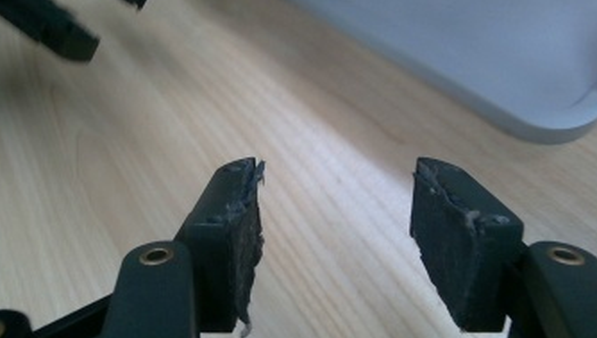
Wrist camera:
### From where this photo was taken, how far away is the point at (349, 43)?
21.4cm

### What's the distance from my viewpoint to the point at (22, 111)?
27.1cm

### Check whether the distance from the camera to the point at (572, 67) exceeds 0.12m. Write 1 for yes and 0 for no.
1

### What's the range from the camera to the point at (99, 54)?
27.4cm

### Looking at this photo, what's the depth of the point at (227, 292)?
7.3cm

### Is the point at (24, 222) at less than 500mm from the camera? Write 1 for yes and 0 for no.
1

